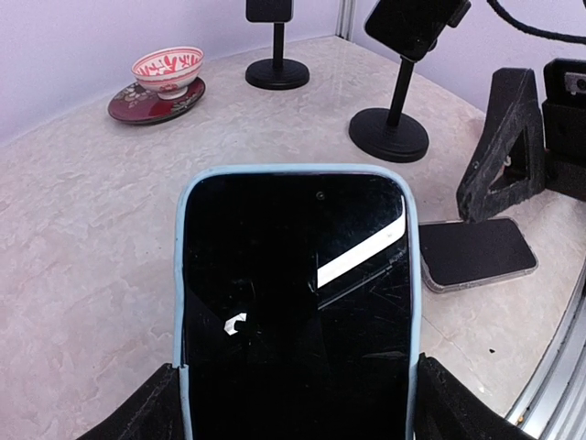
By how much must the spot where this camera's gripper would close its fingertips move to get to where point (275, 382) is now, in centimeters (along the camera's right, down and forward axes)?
(-0.7, -0.3, -0.7)

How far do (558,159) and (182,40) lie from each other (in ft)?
2.116

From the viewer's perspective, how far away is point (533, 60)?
0.438m

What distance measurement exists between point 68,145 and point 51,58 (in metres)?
0.190

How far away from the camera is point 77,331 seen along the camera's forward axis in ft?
0.737

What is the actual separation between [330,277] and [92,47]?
1.990 ft

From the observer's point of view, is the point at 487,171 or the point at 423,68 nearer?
the point at 487,171

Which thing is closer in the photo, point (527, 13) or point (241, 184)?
point (241, 184)

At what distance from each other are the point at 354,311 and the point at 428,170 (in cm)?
34.2

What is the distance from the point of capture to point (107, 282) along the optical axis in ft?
0.851

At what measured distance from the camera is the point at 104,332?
0.228 m

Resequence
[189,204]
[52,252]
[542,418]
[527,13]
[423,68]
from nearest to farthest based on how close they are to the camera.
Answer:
1. [189,204]
2. [542,418]
3. [52,252]
4. [527,13]
5. [423,68]

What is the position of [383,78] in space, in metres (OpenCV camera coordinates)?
(0.170, -0.271, 0.563)

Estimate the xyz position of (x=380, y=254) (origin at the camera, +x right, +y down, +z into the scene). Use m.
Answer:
(0.026, 0.010, 0.095)

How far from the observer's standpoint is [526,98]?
11.0cm

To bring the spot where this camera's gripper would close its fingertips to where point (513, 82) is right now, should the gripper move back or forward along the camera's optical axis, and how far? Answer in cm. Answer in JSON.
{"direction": "forward", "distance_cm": 1.8}

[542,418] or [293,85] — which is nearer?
[542,418]

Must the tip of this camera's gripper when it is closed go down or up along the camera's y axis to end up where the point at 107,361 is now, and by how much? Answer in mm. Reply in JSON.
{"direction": "down", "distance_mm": 62}

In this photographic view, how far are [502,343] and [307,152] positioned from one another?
301mm

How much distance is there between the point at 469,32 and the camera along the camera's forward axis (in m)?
0.520

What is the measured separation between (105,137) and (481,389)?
536 mm

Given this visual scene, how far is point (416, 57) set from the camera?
288 millimetres

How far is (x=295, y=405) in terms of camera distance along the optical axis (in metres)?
0.086

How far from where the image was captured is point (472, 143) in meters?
0.436

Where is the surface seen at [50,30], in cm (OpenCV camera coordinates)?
(-41.2, -32.1, 37.1)

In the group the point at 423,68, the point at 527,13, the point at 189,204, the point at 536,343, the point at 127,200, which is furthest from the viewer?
the point at 423,68

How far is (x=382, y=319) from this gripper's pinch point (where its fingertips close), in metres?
0.033
